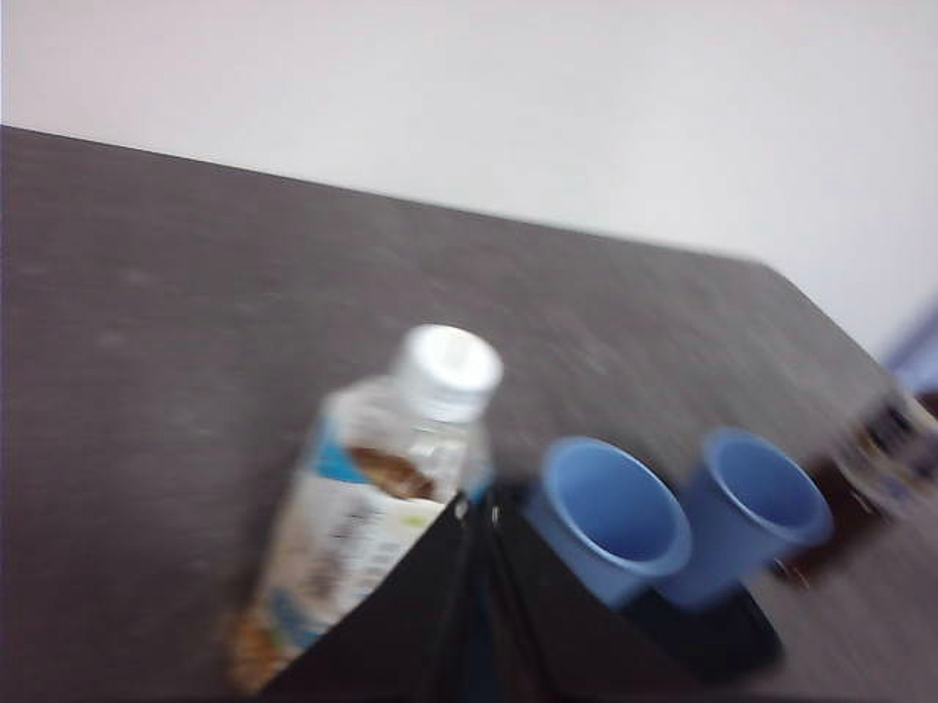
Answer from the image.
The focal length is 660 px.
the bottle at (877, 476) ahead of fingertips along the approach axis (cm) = 28.2
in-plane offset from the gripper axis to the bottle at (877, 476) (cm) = 26.2 right, then 16.2 down
